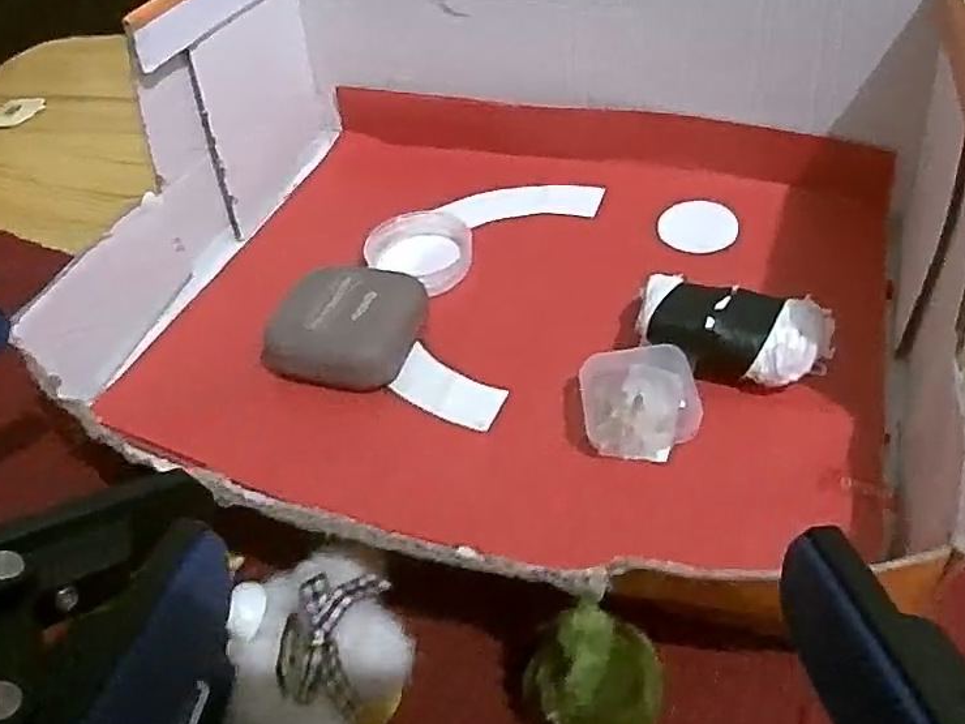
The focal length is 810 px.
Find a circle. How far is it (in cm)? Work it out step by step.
Location: (698, 225)
Edges: (657, 227), (738, 227)
Size in pixels = 738 − 657 = 81 px
Physical size ≈ 3.3 cm
Distance from the camera = focal length × physical size ÷ size in pixels = 810 × 3.3 ÷ 81 = 33.0 cm
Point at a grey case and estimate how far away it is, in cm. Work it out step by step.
Location: (350, 325)
Edges: (274, 314), (417, 339)
Size in pixels = √((417 − 274)² + (339 − 314)²) = 145 px
Physical size ≈ 5.0 cm
Distance from the camera = focal length × physical size ÷ size in pixels = 810 × 5.0 ÷ 145 = 27.9 cm
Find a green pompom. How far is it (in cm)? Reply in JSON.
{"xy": [596, 678], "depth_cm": 15.6}
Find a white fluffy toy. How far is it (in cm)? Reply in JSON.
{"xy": [321, 660], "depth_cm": 16.1}
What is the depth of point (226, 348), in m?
0.281
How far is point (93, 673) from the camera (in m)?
0.076
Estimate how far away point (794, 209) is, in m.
0.311
